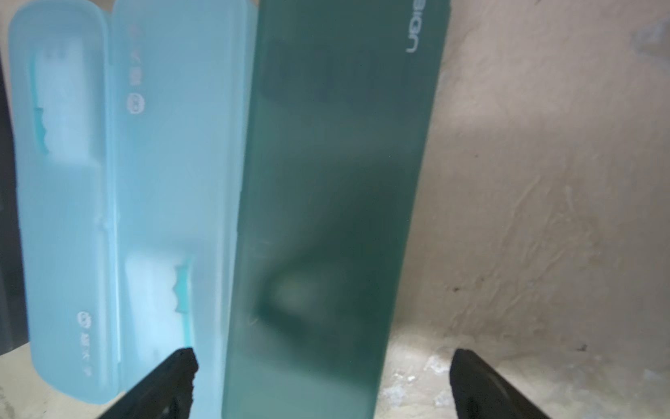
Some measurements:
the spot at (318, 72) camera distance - 10.8 centimeters.
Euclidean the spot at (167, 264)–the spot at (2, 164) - 14.8 centimeters.
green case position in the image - (337, 208)
